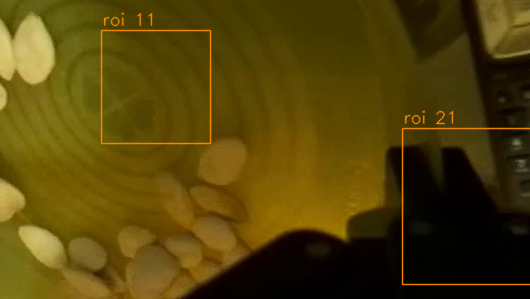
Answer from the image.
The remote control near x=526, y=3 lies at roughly twenty-five centimetres from the camera.
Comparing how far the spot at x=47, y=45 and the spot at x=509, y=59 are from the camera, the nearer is the spot at x=47, y=45.
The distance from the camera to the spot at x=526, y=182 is twenty-eight centimetres.
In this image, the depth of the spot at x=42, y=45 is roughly twenty-two centimetres.
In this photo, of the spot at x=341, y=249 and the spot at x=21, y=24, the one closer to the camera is the spot at x=341, y=249.
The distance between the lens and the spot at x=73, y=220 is twenty-five centimetres.
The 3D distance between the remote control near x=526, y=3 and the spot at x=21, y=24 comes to sixteen centimetres.
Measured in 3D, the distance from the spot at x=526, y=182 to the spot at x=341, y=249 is eighteen centimetres.
